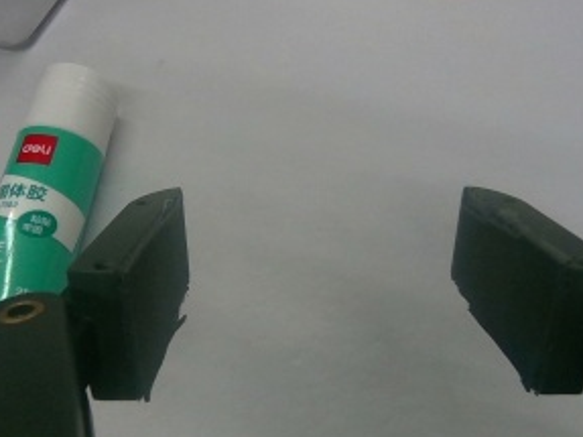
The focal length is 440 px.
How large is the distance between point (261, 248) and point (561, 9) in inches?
6.51

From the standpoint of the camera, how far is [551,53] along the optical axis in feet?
0.575

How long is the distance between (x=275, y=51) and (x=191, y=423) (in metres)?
0.137

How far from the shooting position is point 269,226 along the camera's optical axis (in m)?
0.142

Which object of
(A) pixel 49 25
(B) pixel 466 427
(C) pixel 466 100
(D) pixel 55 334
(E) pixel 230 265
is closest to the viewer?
(D) pixel 55 334

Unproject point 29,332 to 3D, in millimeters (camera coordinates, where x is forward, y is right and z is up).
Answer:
(61, -37, -16)

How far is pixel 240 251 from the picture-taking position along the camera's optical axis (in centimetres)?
13.8

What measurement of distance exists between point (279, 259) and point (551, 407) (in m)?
0.085

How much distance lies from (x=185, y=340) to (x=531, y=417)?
96mm

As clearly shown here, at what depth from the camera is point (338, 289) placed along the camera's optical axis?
5.21 inches

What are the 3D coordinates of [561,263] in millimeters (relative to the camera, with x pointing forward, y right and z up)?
(66, 41, -7)

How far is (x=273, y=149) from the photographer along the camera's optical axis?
156mm

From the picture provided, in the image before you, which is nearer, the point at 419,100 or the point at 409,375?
the point at 409,375

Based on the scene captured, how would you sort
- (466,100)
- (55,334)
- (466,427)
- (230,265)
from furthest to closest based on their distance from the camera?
(466,100)
(230,265)
(466,427)
(55,334)

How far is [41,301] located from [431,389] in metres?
0.098

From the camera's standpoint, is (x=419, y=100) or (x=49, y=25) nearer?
(x=419, y=100)

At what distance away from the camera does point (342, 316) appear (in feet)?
0.422

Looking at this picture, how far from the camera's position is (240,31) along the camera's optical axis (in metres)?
0.183

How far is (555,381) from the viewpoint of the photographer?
0.071 meters

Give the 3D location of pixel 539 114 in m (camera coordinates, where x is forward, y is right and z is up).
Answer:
(0.161, 0.091, 0.038)

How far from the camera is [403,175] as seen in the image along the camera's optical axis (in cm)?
15.0

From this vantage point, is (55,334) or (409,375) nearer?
(55,334)
